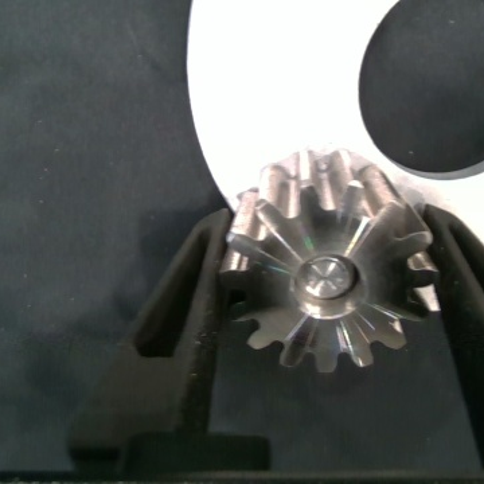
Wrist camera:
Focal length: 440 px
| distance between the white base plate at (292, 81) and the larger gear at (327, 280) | 52 mm |
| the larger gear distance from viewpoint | 102 mm |
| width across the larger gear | 44 mm |
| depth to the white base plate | 113 mm |
